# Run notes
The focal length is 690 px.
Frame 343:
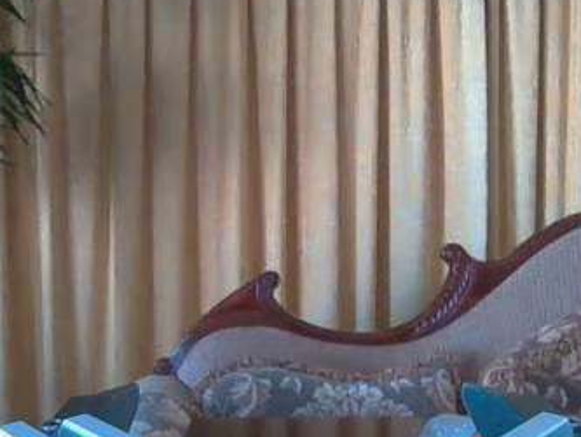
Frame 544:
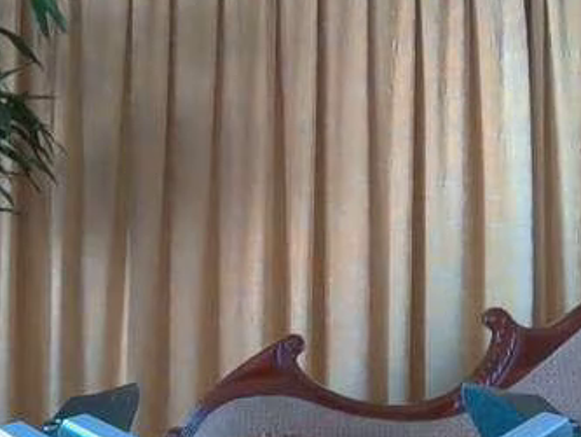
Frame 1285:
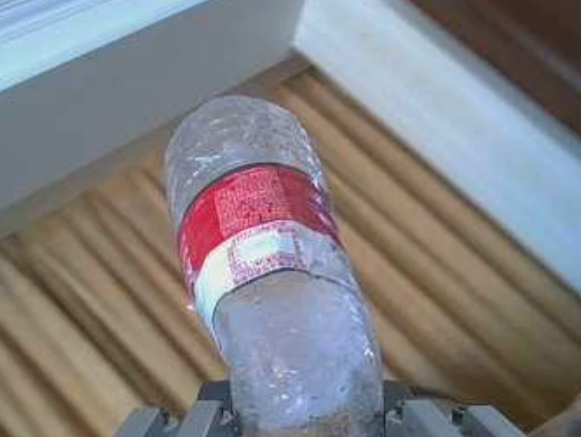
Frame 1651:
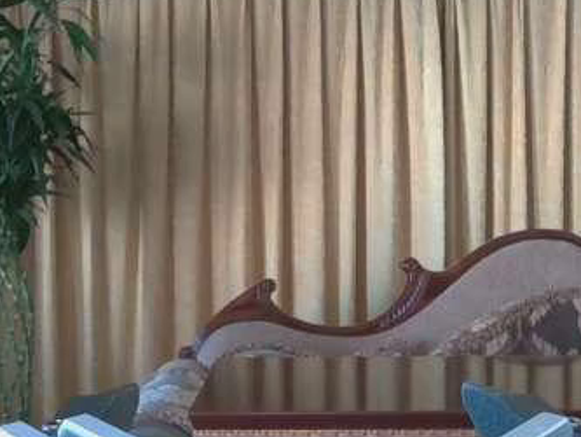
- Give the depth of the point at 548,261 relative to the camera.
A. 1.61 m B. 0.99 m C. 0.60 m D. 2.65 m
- D
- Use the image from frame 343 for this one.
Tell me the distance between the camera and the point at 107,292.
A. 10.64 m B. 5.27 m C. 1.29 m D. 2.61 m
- D
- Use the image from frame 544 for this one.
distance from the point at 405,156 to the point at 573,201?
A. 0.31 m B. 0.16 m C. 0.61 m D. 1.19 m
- C
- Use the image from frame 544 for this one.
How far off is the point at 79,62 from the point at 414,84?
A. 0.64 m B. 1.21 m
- B
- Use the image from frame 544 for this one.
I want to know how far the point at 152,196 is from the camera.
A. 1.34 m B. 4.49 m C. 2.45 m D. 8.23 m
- C
